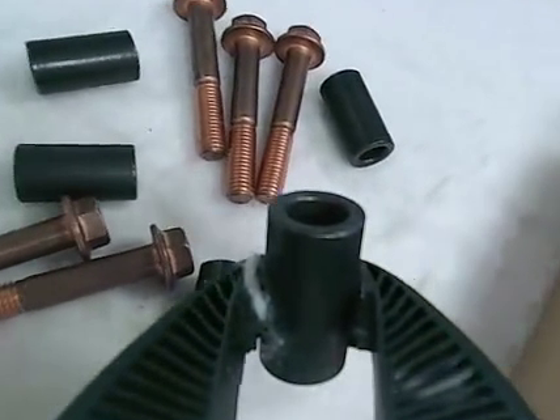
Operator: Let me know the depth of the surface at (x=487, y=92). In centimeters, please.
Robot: 25.9 centimeters.
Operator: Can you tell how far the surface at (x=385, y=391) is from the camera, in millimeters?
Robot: 94 millimeters.
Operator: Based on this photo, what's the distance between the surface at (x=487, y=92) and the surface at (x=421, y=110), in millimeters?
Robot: 38 millimeters.
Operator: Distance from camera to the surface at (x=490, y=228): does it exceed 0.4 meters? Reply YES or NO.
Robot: NO.
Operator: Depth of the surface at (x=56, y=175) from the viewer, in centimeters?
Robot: 18.7 centimeters.
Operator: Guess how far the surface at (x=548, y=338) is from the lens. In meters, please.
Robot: 0.192 meters.
